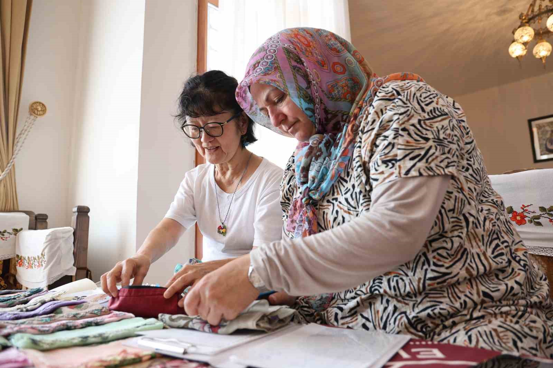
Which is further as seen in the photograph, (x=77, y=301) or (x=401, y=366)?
(x=77, y=301)

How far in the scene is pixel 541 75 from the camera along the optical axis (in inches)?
228

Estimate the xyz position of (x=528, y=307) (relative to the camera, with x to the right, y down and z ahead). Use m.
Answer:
(0.45, 0.22, 0.70)

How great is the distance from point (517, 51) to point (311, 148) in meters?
3.10

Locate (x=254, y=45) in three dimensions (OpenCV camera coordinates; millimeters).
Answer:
(-134, -846, 2389)

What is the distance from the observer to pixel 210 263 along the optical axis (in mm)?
1005

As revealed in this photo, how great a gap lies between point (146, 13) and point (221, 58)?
511mm

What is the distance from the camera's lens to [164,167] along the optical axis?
2.33 m

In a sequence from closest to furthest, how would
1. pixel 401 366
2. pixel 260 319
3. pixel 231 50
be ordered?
pixel 401 366 < pixel 260 319 < pixel 231 50

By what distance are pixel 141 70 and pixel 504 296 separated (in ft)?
7.16

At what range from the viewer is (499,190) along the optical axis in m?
1.58

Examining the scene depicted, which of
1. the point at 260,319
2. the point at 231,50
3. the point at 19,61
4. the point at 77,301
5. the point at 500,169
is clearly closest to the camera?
the point at 260,319

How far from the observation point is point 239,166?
5.16ft

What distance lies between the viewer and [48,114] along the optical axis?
2969 mm

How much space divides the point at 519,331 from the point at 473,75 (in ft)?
19.4

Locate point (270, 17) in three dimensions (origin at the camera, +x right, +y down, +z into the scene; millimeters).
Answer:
(-41, -1074, 2518)

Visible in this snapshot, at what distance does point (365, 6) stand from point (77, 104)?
2.81 meters

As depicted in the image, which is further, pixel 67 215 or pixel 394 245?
pixel 67 215

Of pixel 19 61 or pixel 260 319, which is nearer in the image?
pixel 260 319

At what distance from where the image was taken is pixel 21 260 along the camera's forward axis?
215 centimetres

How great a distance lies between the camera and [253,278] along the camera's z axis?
0.63 meters

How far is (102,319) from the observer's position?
0.71 metres

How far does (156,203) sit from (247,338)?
1.83 m
